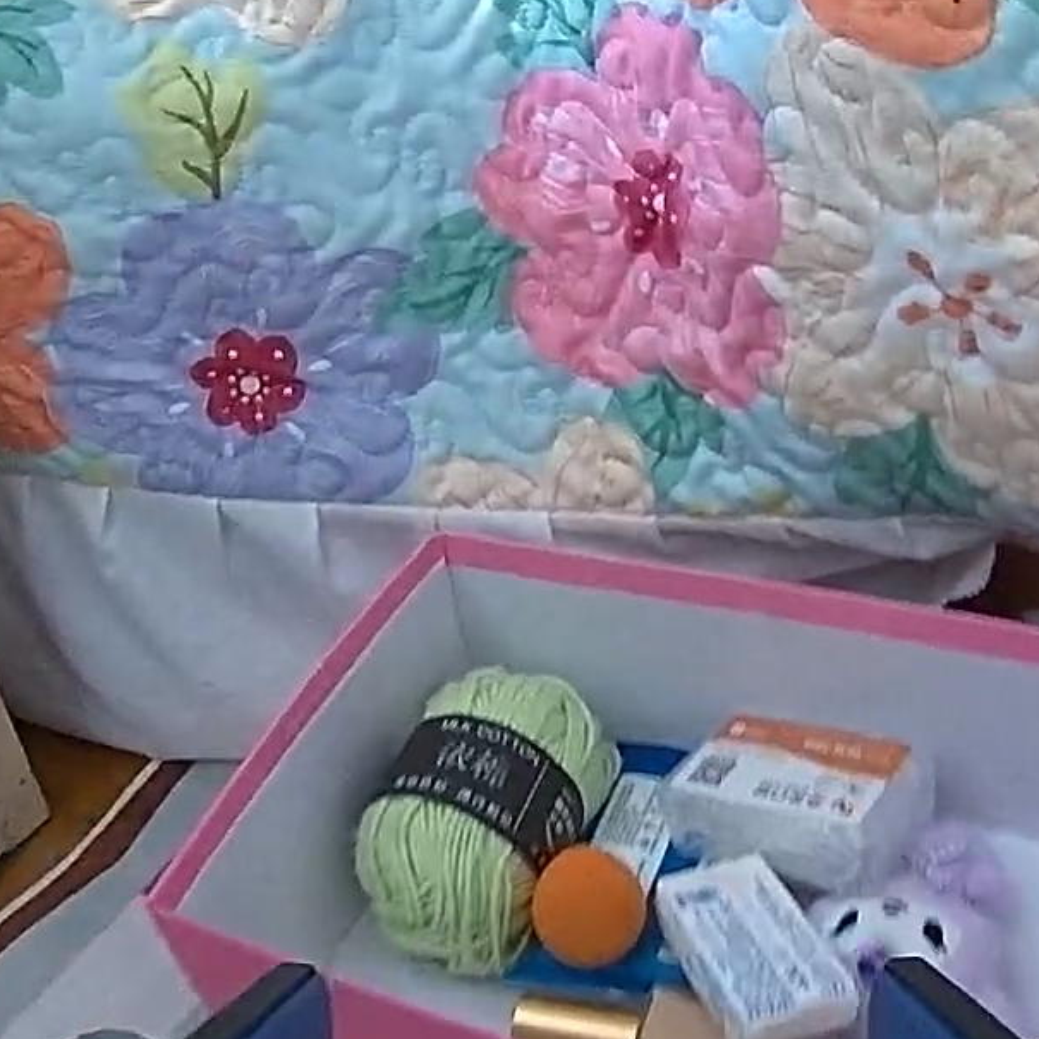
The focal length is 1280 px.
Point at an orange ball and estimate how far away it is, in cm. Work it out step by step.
Pixel: (589, 905)
Endpoints: (535, 882), (641, 935)
Apparent span = √((641 − 535)² + (935 − 882)²) = 119 px
Actual span ≈ 4.2 cm
Depth = focal length × actual span ÷ apparent span = 1280 × 4.2 ÷ 119 = 45.2 cm
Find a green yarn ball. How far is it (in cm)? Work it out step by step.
Pixel: (483, 842)
Endpoints: (404, 953), (554, 677)
Apparent span = √((554 − 404)² + (953 − 677)²) = 314 px
Actual span ≈ 11.8 cm
Depth = focal length × actual span ÷ apparent span = 1280 × 11.8 ÷ 314 = 48.1 cm
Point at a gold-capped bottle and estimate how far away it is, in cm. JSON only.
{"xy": [663, 1031], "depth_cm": 41.5}
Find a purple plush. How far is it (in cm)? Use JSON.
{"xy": [929, 902], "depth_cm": 43.0}
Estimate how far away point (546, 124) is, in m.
0.46
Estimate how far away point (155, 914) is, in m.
0.38
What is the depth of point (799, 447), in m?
0.46
